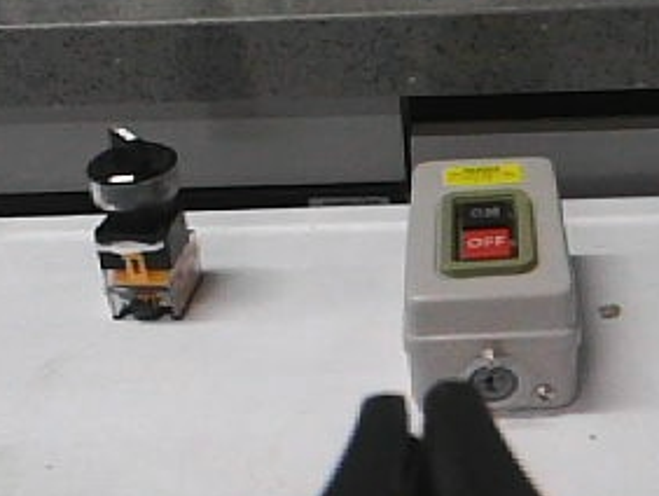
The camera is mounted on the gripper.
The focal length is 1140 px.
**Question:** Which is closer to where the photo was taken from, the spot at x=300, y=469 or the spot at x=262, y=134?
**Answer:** the spot at x=300, y=469

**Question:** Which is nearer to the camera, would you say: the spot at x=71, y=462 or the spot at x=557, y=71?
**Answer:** the spot at x=71, y=462

